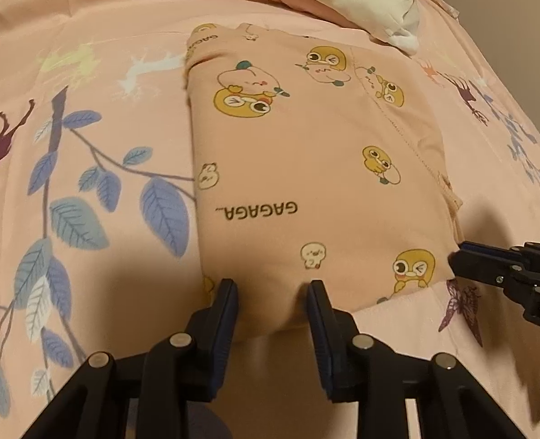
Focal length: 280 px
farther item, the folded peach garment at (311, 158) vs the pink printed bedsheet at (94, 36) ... the pink printed bedsheet
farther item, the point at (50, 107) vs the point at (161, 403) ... the point at (50, 107)
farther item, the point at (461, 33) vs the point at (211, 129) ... the point at (461, 33)
